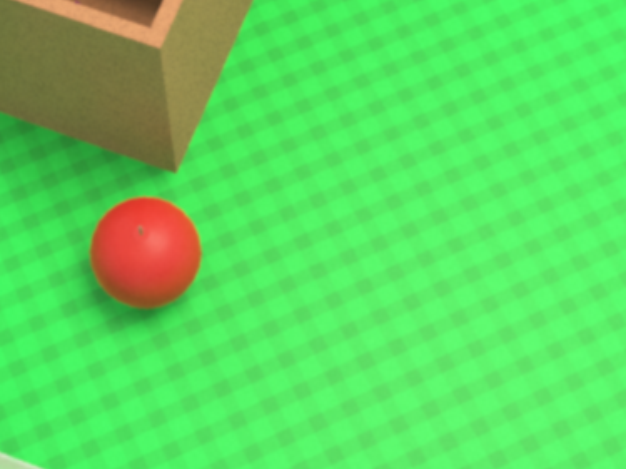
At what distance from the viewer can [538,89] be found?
80.3 cm

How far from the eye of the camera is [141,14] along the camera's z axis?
31.57 inches

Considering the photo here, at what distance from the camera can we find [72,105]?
71.2 centimetres

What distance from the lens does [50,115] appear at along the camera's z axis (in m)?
0.740

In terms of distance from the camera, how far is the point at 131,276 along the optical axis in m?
0.661
